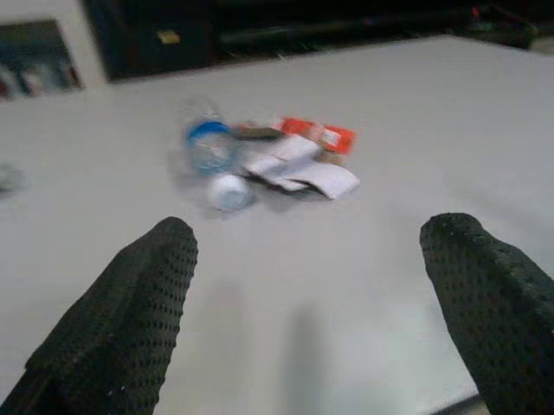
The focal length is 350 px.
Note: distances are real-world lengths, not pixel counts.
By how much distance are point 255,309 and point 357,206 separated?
0.138 metres

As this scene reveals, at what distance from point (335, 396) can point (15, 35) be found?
47.62 inches

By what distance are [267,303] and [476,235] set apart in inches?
6.56

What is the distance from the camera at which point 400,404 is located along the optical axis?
17.2 cm

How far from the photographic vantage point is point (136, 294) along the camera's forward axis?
0.212ft

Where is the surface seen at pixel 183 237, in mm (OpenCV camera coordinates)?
(-25, 9, 91)

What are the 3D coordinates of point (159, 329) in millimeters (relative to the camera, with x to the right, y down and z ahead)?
(-25, 26, 72)

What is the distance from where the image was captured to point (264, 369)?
0.625 ft

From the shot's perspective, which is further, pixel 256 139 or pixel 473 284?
pixel 256 139

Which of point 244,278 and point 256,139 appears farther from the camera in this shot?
point 256,139

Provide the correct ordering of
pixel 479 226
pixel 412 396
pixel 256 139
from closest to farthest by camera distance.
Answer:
1. pixel 479 226
2. pixel 412 396
3. pixel 256 139

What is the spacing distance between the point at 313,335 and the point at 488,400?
144 mm

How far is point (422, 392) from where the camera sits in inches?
6.93

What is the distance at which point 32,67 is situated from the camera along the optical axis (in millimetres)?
1027

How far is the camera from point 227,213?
31.2 centimetres

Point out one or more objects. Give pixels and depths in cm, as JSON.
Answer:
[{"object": "red wrapper", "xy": [319, 133], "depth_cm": 41.9}, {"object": "blue cap", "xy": [209, 143], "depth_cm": 33.4}]

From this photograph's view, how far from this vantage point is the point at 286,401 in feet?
0.576

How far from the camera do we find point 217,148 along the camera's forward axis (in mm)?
335
